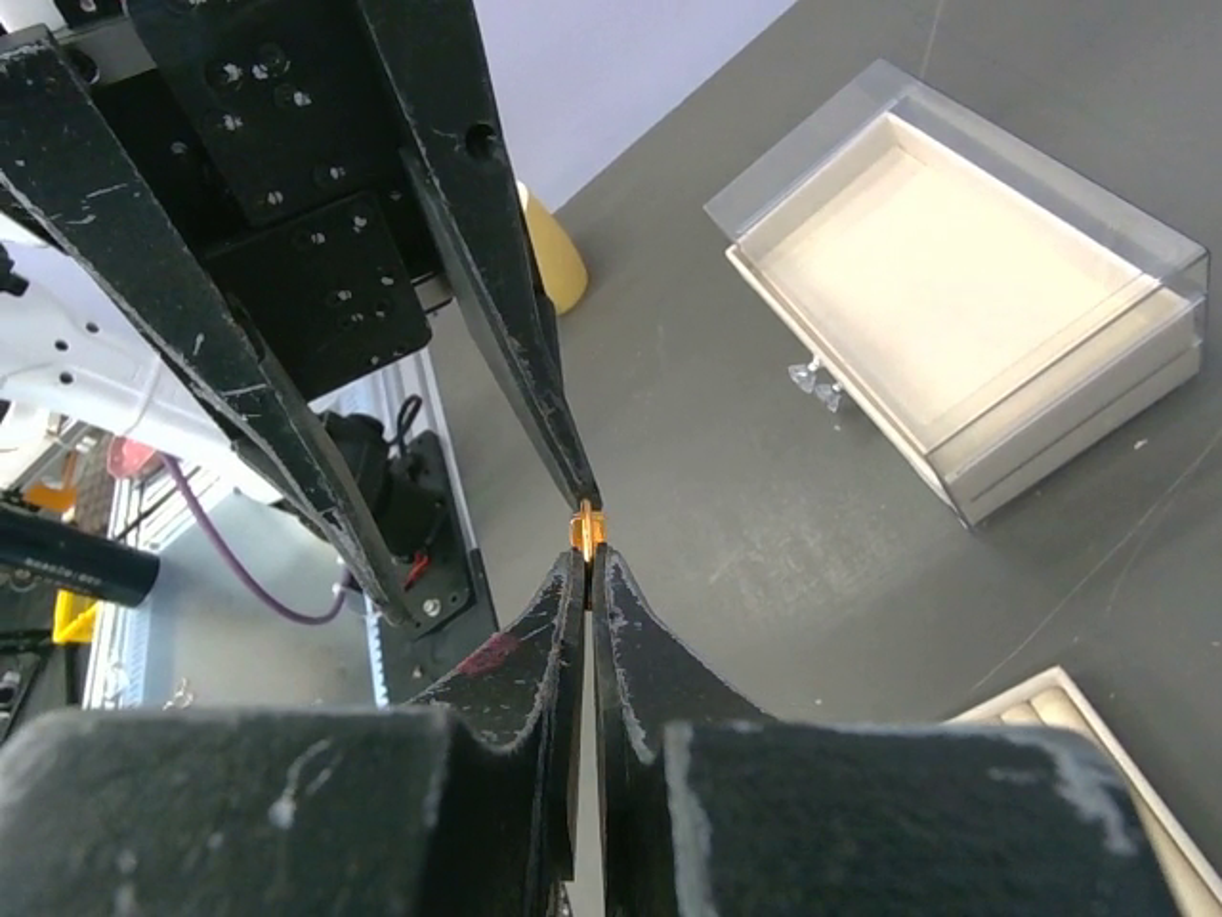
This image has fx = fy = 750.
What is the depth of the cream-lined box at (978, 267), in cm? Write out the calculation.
Actual size ≈ 25.0 cm
Edges: (830, 100), (1116, 424)
Size in the image = √((1116 - 830)² + (424 - 100)²) = 432 px
Distance = focal length · actual size / size in the image = 750 · 25.0 / 432 = 43.4 cm
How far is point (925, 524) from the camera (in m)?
0.418
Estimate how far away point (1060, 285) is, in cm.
38.0
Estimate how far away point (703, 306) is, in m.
0.585
